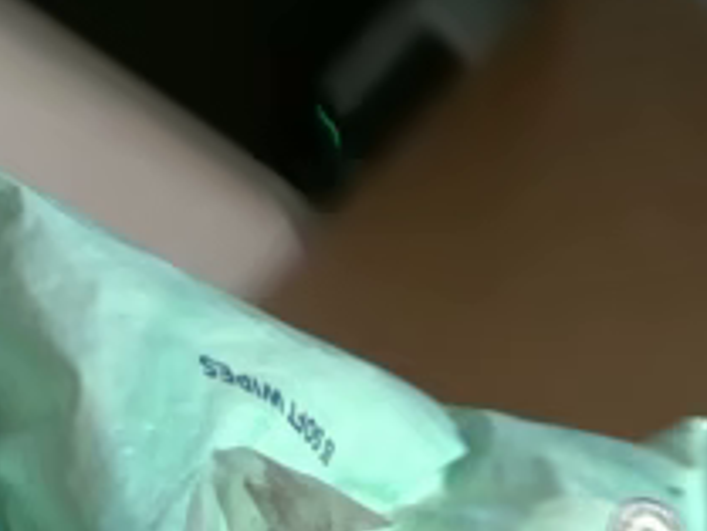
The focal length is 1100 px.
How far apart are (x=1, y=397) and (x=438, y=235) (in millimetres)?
1063

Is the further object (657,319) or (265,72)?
(657,319)

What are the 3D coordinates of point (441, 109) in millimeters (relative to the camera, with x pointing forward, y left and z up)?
(1170, -85, 160)

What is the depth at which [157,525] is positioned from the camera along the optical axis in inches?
2.96

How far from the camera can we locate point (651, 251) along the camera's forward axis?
1.07 m

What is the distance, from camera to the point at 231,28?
871mm

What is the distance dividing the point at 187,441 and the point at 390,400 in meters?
0.03

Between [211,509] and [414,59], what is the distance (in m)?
1.05

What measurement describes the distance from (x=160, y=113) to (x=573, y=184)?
1.435ft

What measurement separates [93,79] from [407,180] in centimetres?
46.0

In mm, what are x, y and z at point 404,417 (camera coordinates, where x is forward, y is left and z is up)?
(102, -4, -14)

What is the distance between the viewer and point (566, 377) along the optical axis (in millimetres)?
1055

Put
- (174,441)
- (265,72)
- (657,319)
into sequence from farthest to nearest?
(657,319)
(265,72)
(174,441)

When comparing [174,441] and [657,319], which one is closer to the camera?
[174,441]

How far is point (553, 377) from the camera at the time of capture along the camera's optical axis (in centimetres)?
106.0

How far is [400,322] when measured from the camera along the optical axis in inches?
44.07

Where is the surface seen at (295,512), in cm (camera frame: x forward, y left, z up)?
(9.2, 0.5, -2.1)

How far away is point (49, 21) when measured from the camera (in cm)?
72.0

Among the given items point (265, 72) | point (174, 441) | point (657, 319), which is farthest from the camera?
point (657, 319)

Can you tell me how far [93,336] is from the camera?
0.251 ft

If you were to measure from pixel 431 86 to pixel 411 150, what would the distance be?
70 millimetres

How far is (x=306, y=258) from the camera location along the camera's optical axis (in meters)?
1.17
